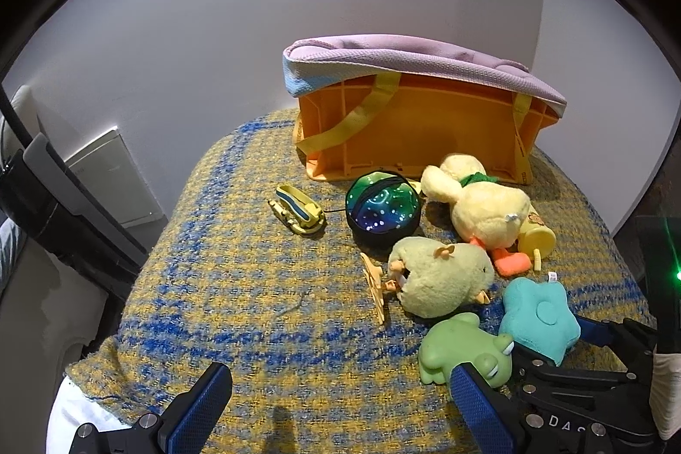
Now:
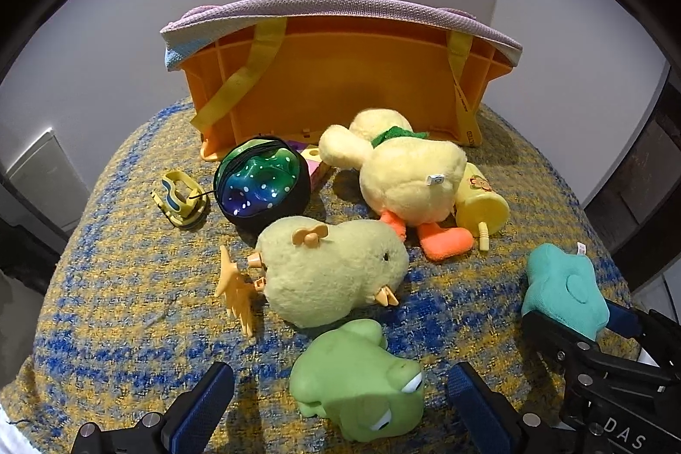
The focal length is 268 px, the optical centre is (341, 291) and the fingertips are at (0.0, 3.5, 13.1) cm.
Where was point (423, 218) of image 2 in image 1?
[498, 245]
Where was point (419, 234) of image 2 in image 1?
[493, 256]
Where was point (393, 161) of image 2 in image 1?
[482, 202]
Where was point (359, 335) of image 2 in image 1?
[467, 322]
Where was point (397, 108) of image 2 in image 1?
[474, 154]
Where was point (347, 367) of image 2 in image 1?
[466, 339]
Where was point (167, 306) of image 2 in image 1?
[300, 298]
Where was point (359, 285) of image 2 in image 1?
[469, 288]
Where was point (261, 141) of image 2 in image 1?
[388, 175]
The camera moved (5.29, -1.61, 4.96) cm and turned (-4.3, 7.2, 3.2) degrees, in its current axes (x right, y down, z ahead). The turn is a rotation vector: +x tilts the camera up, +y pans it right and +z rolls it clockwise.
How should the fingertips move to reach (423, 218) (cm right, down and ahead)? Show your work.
Match in image 1: (498, 245)
Lens distortion: too large to triangulate
Depth by eye ~ 14.9 cm
Right of the camera ~ 4.9 cm
Down from the camera ~ -4.3 cm
Offset = (right, down, depth) - fingertips = (4.9, -4.3, 14.9) - (0.0, 3.5, 13.1) = (4.9, -7.8, 1.8) cm
If I closed now, would that point be between the fingertips? no
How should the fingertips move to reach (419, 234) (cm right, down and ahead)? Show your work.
Match in image 1: (493, 256)
Lens distortion: too large to triangulate
Depth by eye ~ 16.1 cm
Right of the camera ~ 5.0 cm
Down from the camera ~ -3.6 cm
Offset = (right, down, depth) - fingertips = (5.0, -3.6, 16.1) - (0.0, 3.5, 13.1) = (5.0, -7.1, 3.0) cm
If I closed now, would that point be between the fingertips? no
